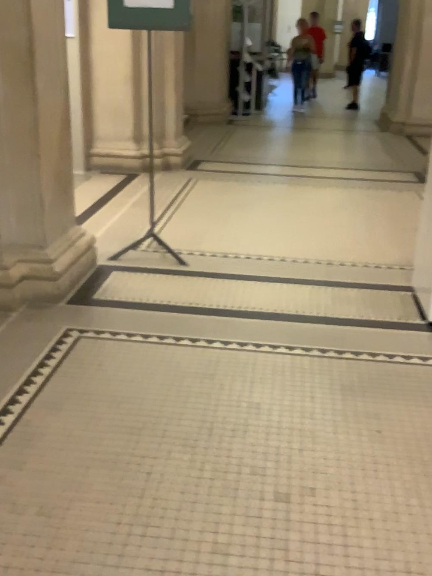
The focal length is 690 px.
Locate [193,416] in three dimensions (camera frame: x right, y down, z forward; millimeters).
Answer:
(-87, 506, 2731)

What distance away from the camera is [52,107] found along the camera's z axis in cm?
370

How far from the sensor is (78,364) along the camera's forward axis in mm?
3118

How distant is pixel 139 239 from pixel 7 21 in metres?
1.78

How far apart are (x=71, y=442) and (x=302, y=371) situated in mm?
1103

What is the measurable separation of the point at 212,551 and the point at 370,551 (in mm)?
464

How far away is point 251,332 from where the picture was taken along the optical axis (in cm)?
349

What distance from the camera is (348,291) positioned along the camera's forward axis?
4053mm

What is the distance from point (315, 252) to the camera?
4.69 meters

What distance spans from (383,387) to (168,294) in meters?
1.44

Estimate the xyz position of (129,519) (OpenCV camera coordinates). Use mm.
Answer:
(-267, 714, 2144)

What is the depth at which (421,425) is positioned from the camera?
2.69 m

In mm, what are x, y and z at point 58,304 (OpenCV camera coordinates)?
(-845, 86, 3755)

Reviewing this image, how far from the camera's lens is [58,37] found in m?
3.64

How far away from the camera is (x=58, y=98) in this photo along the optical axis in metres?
3.74

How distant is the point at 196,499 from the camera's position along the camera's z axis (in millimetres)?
2240
